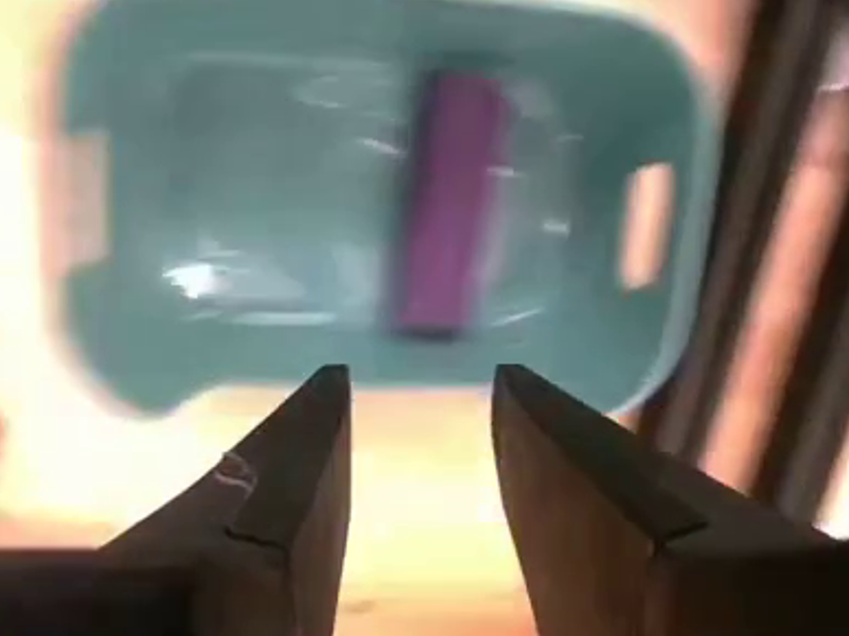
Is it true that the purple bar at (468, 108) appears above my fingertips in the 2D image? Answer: yes
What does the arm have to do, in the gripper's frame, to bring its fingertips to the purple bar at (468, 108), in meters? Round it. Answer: 0.02 to the right, 0.03 up and 0.12 forward
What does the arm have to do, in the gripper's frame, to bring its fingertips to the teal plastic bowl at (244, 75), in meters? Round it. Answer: 0.05 to the left, 0.04 up and 0.12 forward
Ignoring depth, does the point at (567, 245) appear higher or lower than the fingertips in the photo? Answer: higher
